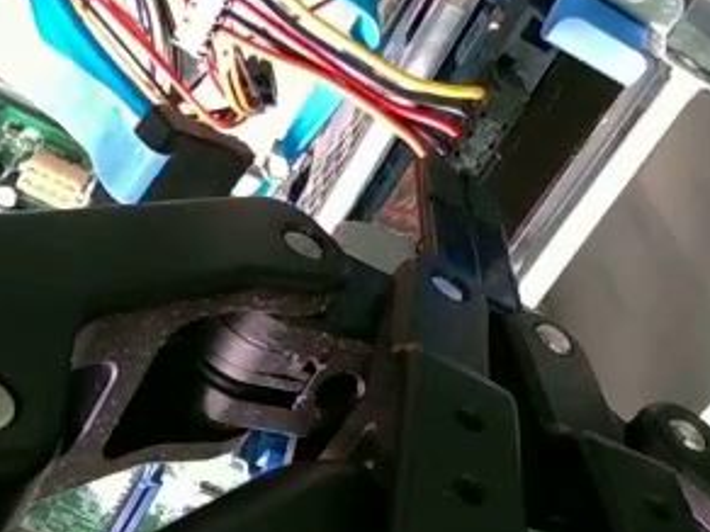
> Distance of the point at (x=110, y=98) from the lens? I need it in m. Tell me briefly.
Around 0.120 m.
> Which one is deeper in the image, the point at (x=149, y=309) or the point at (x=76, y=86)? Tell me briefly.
the point at (x=76, y=86)
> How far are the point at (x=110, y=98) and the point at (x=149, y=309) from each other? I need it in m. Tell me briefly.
roughly 0.038 m
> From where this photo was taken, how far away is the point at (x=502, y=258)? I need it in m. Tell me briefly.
Estimated at 0.143 m.
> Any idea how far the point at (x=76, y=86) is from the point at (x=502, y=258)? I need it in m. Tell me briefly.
Close to 0.064 m.
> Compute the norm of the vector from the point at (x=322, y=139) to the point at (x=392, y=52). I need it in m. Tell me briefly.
roughly 0.043 m
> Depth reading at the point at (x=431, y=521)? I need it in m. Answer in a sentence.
It's roughly 0.077 m from the lens.
